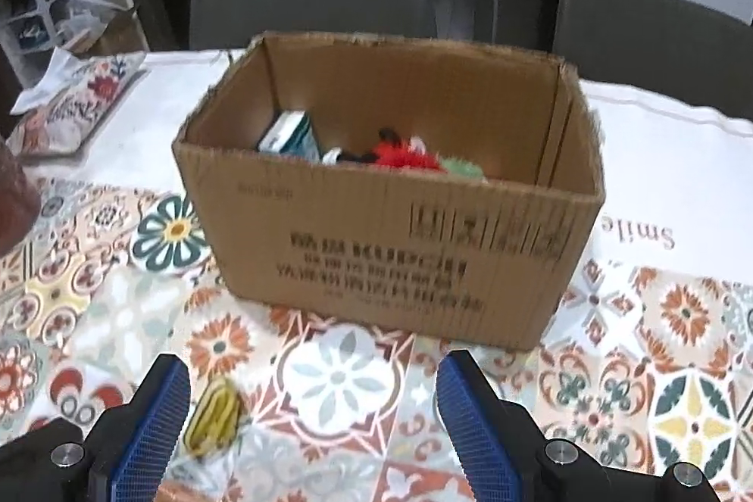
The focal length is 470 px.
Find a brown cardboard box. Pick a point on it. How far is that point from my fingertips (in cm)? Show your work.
Where the fingertips would meet: pixel (314, 367), depth: about 12.9 cm
Brown cardboard box: pixel (423, 251), depth: about 24.5 cm
Ahead = object depth - fingertip depth = 24.5 - 12.9 = 11.6 cm
Right of the fingertips: about 5.9 cm
Down from the fingertips: about -2.9 cm
Straight-line distance = sqrt(ahead^2 + right^2 + down^2) = sqrt(11.6^2 + 5.9^2 + (-2.9)^2) = 13.3 cm
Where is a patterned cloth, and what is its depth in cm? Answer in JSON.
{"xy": [356, 487], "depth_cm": 26.1}
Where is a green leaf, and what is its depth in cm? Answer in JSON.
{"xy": [672, 395], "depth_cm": 25.1}
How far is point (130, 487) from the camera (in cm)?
7.7
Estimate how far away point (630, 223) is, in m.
0.353
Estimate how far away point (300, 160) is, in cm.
22.6
